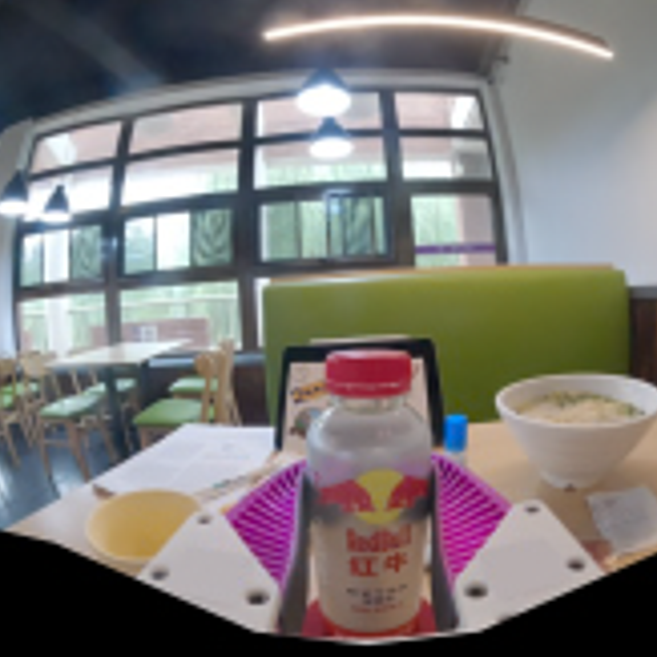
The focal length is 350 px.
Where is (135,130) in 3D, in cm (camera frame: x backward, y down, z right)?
(-269.0, -193.6, -201.2)

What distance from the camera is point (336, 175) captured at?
2829 mm

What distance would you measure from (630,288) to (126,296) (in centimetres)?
353.0

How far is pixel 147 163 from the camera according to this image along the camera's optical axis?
9.010 ft

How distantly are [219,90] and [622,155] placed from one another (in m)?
3.204

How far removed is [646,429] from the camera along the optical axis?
20.8 cm

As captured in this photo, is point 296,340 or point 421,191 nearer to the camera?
point 296,340

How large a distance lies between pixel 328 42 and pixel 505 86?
1603 millimetres

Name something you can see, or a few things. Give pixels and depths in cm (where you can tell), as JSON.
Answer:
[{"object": "clear plastic bottle", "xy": [372, 489]}, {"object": "long strip light", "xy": [441, 22]}, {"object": "yellow plate", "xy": [139, 526], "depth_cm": 19.5}, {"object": "green upholstered bench", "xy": [441, 320], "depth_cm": 103.4}, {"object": "small white card", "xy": [630, 521], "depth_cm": 18.2}, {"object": "pale bowl", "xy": [578, 425]}]

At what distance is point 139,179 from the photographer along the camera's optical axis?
2.754 m

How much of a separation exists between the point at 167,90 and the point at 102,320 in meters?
2.269

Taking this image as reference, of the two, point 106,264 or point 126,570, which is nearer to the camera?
point 126,570

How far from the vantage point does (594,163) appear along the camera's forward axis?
1299 mm

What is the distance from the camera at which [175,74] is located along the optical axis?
238.8 centimetres

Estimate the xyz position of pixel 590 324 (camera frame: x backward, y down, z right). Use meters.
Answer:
(-0.956, -0.012, 0.884)

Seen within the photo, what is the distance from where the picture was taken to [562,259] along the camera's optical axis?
1896 mm

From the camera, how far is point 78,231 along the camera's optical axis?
269.9 centimetres

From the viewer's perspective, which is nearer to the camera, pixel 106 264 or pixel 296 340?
pixel 296 340
